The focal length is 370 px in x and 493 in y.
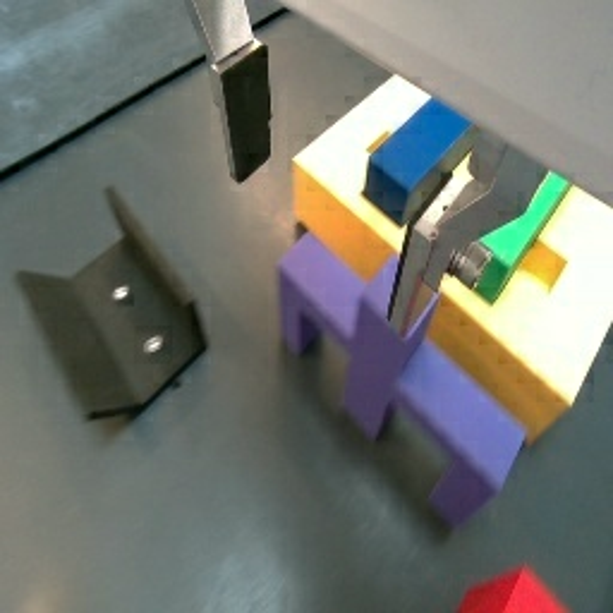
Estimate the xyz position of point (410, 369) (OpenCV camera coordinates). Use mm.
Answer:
(62, 27, 208)

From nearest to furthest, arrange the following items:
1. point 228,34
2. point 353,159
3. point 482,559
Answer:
point 228,34
point 482,559
point 353,159

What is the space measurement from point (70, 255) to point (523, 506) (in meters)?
0.387

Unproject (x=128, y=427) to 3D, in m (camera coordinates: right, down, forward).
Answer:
(-0.122, 0.065, 0.264)

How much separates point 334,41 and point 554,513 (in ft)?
1.508

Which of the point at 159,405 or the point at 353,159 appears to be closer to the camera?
the point at 159,405

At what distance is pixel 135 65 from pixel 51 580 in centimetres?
39.6

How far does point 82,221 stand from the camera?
0.352m

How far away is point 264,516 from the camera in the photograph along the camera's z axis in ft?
0.781

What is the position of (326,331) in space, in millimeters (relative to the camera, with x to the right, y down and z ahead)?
(17, 12, 233)

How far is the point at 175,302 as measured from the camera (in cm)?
27.8

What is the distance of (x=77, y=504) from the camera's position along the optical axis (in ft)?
0.792

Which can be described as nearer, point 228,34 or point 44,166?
point 228,34

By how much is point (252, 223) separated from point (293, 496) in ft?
0.620

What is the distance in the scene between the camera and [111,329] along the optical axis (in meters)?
0.292

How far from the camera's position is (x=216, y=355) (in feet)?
0.949

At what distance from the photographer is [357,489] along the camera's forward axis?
0.245m

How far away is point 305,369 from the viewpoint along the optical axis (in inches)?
11.15

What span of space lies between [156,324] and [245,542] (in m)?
0.142

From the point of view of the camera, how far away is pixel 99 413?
235 millimetres

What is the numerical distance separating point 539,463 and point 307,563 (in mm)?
165

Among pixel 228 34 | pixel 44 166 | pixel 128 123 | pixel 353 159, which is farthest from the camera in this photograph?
pixel 128 123

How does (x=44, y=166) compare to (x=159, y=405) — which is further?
(x=44, y=166)
